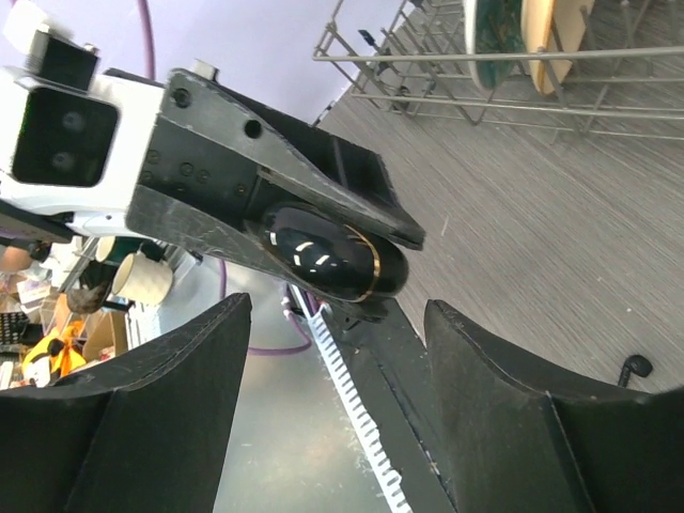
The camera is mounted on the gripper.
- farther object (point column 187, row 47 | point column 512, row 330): point column 187, row 47
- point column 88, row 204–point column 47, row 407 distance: 18.3 cm
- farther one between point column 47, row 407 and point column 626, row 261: point column 626, row 261
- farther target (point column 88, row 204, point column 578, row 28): point column 578, row 28
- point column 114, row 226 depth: 21.0 cm
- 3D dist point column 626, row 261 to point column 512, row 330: 11.4 cm
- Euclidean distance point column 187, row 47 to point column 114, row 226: 49.2 cm
